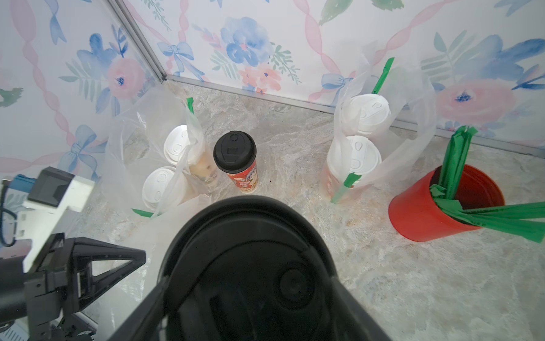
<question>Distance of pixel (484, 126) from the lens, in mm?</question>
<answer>about 567 mm</answer>
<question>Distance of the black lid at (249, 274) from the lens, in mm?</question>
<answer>about 92 mm</answer>
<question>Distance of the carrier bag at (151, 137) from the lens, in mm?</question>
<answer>about 393 mm</answer>
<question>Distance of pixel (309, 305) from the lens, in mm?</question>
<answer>about 74 mm</answer>
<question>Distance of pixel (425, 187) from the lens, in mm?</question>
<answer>about 386 mm</answer>
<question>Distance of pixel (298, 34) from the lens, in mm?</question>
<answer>about 516 mm</answer>
